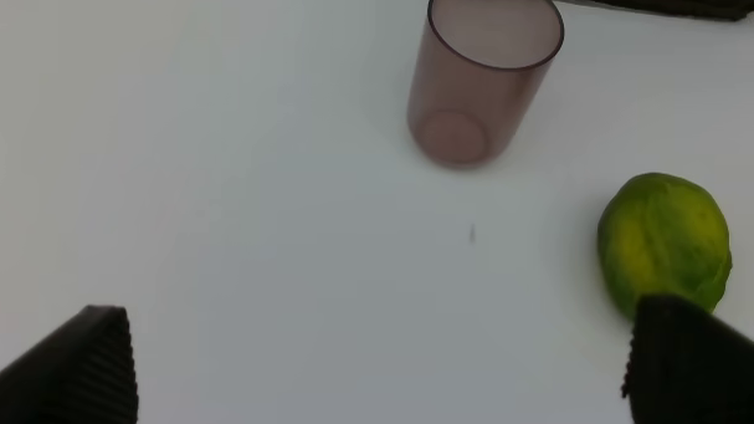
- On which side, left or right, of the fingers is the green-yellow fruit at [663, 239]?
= right
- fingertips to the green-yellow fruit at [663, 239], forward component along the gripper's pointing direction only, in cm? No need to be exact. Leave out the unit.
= 21
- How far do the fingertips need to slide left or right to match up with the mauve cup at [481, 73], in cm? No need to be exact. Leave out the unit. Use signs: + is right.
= +5
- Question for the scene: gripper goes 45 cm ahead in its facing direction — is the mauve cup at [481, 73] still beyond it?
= no
